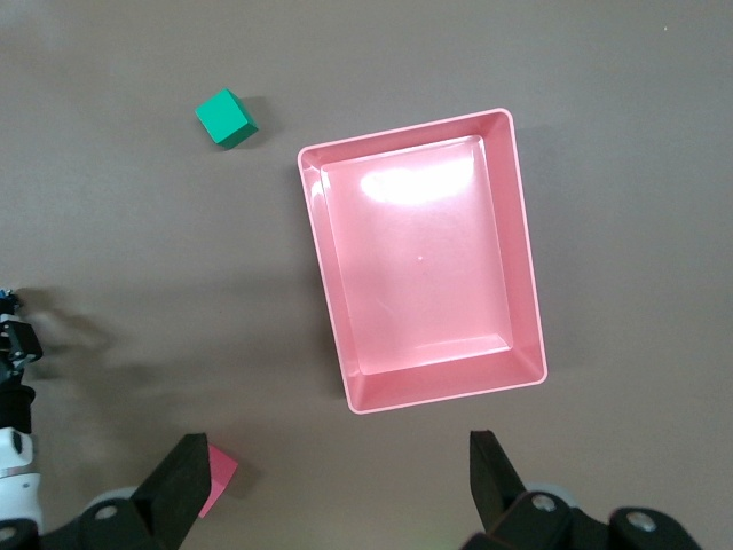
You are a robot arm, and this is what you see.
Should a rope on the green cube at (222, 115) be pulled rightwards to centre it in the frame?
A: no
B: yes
B: yes
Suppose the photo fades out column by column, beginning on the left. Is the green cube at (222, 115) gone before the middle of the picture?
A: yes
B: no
A: yes
